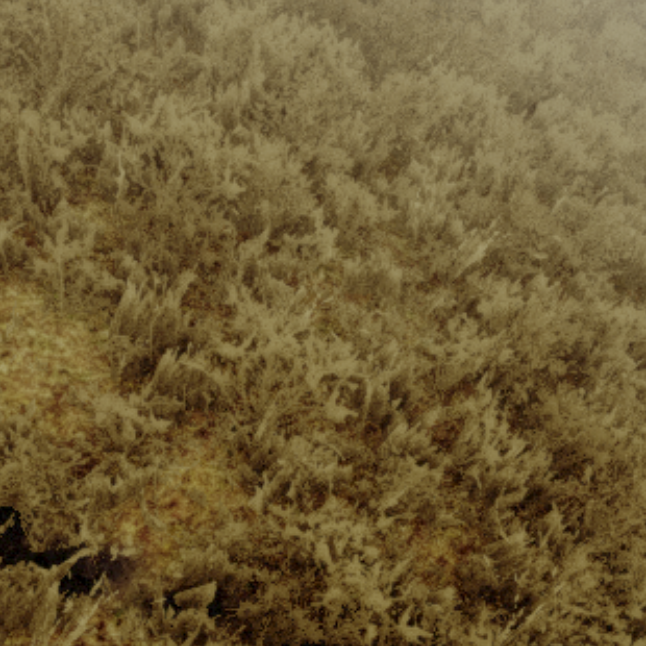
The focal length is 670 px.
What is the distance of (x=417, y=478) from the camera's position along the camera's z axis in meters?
3.12

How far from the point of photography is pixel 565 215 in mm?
6131

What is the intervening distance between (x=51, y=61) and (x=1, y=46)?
1.04 ft

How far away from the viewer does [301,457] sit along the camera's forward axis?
3244mm

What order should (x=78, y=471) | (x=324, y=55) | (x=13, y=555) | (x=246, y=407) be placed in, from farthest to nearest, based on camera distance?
(x=324, y=55) > (x=246, y=407) > (x=78, y=471) > (x=13, y=555)

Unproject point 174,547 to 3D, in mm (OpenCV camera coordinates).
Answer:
(-671, 1042, 3102)

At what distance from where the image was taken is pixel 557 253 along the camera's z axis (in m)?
5.30

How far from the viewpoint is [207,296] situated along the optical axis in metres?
4.17

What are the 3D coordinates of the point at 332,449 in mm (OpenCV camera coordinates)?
(58, 670, 3474)

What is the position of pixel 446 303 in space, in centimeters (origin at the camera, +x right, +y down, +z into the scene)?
(89, -12, 470)

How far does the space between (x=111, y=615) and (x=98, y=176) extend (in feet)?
8.10

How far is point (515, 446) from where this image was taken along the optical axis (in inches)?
141

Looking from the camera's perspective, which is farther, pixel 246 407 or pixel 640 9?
pixel 640 9

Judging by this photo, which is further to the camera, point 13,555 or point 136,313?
point 136,313

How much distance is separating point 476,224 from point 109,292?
289cm

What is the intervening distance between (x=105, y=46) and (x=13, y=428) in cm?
240

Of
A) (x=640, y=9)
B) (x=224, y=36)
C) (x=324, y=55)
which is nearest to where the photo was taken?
(x=224, y=36)

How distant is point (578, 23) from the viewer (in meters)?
9.22

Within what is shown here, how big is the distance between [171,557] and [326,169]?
2.67 meters

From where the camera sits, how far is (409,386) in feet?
12.8

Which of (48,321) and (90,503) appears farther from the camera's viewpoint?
(48,321)

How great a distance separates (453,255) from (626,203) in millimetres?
2855

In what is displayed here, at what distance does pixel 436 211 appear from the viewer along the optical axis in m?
5.08
